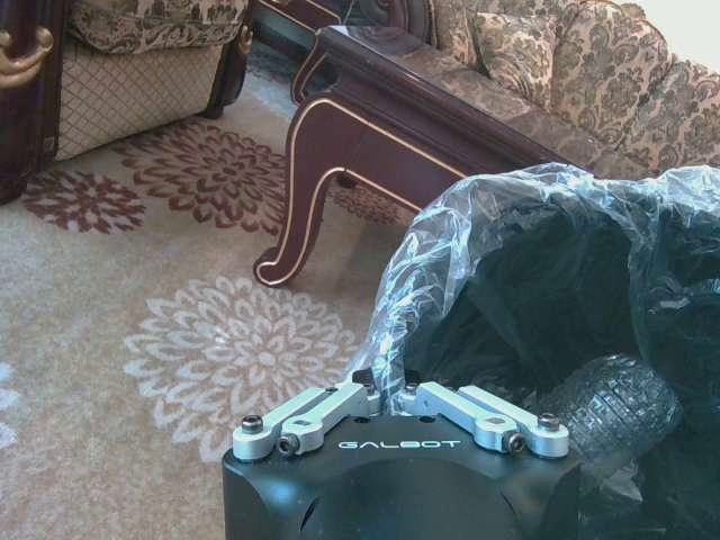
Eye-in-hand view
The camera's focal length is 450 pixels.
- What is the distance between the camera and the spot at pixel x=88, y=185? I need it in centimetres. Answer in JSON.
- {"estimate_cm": 94.3}
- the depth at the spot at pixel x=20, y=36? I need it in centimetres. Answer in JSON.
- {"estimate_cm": 65.4}
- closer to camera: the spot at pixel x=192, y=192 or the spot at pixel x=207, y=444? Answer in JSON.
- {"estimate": "spot at pixel x=207, y=444"}
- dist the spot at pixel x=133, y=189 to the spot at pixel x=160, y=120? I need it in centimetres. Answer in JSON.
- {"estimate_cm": 27.0}
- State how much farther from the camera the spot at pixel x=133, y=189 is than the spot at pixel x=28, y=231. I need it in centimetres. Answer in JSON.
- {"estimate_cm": 22.5}
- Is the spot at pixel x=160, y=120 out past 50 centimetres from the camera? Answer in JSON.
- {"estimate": true}
